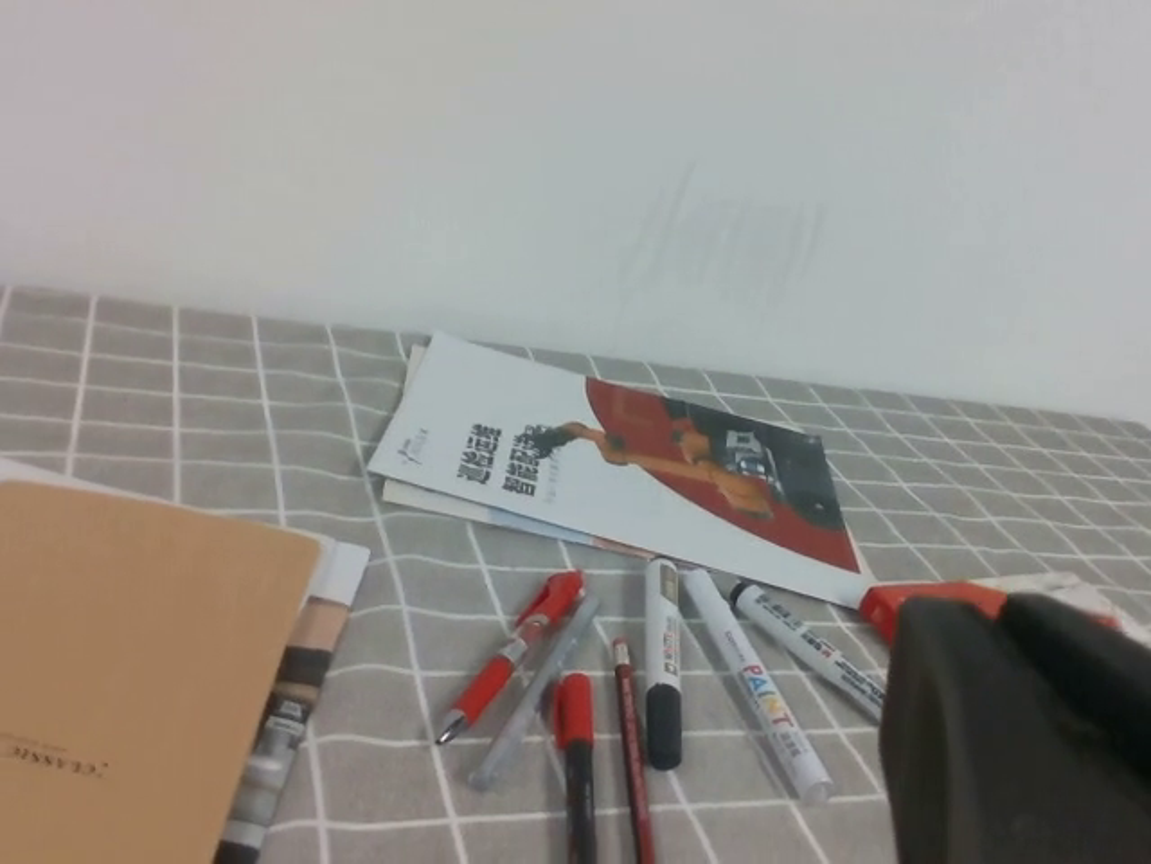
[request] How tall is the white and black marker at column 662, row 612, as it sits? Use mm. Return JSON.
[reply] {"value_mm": 15}
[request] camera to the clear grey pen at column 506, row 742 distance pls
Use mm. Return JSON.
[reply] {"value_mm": 429}
